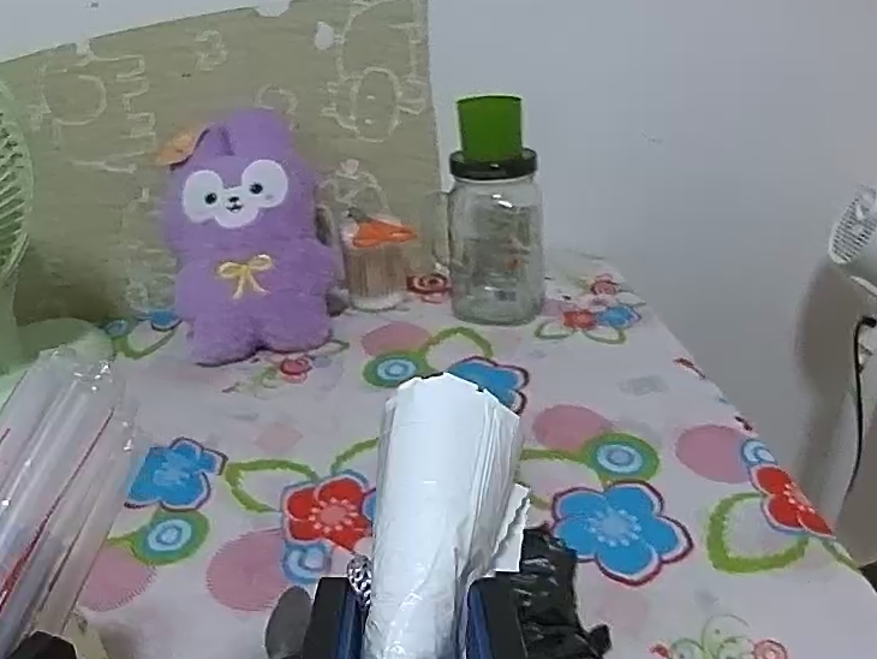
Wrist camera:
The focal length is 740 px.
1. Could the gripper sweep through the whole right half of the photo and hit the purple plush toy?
No
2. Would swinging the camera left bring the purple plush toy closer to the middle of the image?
Yes
